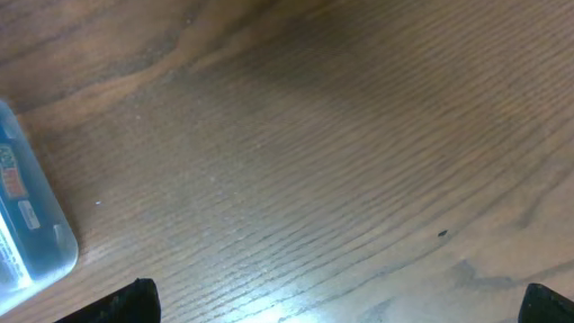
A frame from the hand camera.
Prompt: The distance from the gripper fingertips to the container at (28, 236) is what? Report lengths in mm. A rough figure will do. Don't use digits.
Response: One hundred eighty-five millimetres.

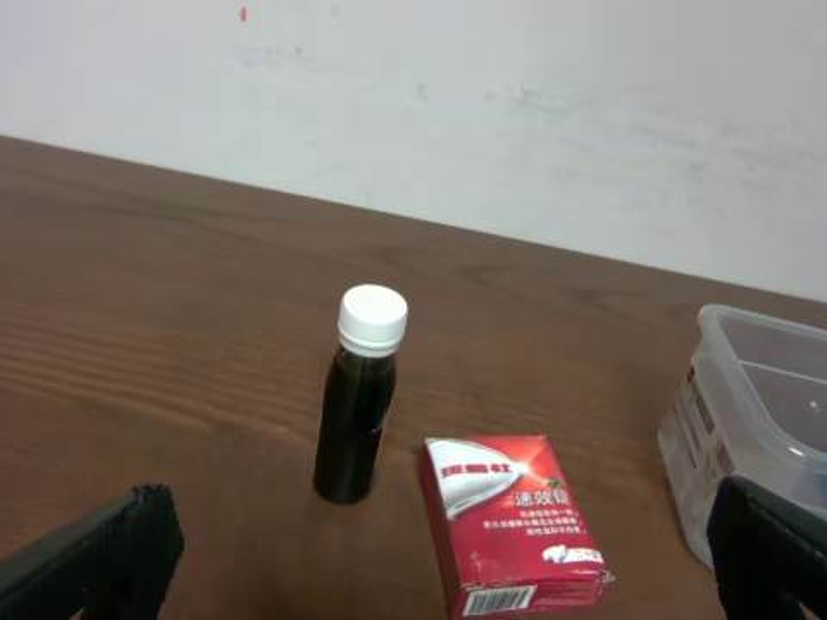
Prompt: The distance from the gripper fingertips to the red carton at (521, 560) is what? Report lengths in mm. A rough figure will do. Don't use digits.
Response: One hundred seventy-one millimetres.

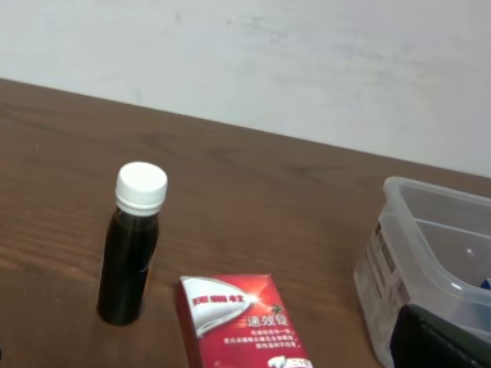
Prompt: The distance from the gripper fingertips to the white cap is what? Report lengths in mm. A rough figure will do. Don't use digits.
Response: One hundred forty-nine millimetres.

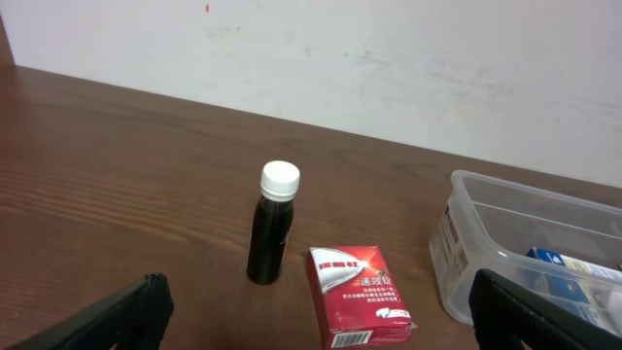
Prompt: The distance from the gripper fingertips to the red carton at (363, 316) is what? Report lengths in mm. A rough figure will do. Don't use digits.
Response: One hundred sixty-seven millimetres.

